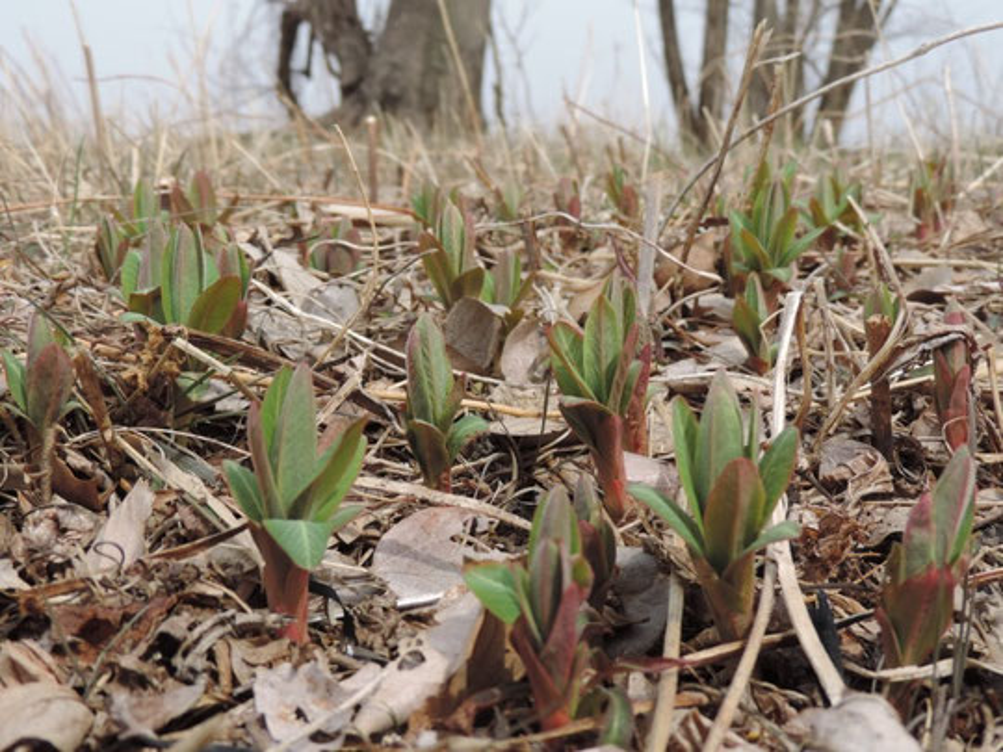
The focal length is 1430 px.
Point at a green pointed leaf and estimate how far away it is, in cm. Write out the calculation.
Location: (296, 439)
Edge pixels: (286, 513), (301, 364)
Apparent span = sqrt((301 - 286)^2 + (513 - 364)^2) = 150 px
Real span: about 5.2 cm
Distance from the camera = focal length * real span / apparent span = 1430 * 5.2 / 150 = 49.6 cm
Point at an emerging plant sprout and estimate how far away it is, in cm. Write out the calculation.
Location: (294, 491)
Edge pixels: (294, 639), (301, 364)
Apparent span = sqrt((301 - 294)^2 + (639 - 364)^2) = 275 px
Real span: about 9.6 cm
Distance from the camera = focal length * real span / apparent span = 1430 * 9.6 / 275 = 49.9 cm
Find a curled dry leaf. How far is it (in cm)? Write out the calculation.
Location: (422, 667)
Edge pixels: (363, 734), (480, 604)
Apparent span = sqrt((480 - 363)^2 + (734 - 604)^2) = 175 px
Real span: about 6.1 cm
Distance from the camera = focal length * real span / apparent span = 1430 * 6.1 / 175 = 49.8 cm
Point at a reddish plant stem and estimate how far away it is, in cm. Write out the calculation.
Location: (879, 388)
Edge pixels: (875, 316), (886, 459)
Apparent span = sqrt((886 - 875)^2 + (459 - 316)^2) = 143 px
Real span: about 6.6 cm
Distance from the camera = focal length * real span / apparent span = 1430 * 6.6 / 143 = 66.0 cm
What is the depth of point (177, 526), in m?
0.57
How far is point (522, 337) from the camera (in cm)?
70.9
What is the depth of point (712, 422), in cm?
50.0
